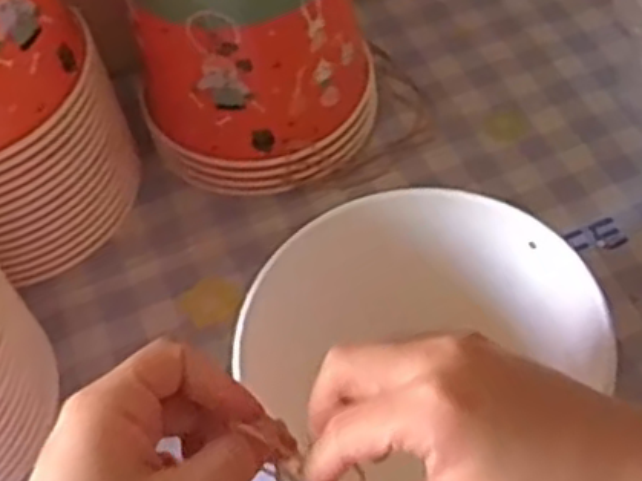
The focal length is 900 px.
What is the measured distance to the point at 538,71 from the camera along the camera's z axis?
2.154 ft

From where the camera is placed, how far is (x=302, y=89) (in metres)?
0.563

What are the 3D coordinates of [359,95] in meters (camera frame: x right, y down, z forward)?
(0.027, -0.099, 0.613)

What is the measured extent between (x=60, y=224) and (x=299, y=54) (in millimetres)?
181

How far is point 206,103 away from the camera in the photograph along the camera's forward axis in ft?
1.858

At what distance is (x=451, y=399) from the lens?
312 millimetres

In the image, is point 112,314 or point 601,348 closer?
point 601,348

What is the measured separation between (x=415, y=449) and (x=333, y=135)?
0.329 metres

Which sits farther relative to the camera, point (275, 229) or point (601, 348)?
point (275, 229)

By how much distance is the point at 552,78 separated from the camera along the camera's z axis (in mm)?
649

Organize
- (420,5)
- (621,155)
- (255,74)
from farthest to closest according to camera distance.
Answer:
(420,5) > (621,155) > (255,74)

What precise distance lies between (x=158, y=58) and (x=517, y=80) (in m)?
0.263

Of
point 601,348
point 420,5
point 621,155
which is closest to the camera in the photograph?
point 601,348

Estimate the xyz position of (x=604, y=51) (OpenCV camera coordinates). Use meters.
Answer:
(0.218, -0.145, 0.668)

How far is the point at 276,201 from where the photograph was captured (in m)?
0.618

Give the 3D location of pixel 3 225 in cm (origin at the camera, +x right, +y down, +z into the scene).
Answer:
(-18.1, -1.0, 54.6)

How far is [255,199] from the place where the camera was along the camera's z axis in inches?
24.44

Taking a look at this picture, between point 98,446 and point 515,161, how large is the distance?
15.13 inches

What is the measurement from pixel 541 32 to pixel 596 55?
5.0 cm

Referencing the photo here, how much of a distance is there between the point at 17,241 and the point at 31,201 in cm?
2.5

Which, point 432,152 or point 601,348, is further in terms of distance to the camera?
point 432,152

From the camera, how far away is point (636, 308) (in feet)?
1.752

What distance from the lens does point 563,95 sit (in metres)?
0.638
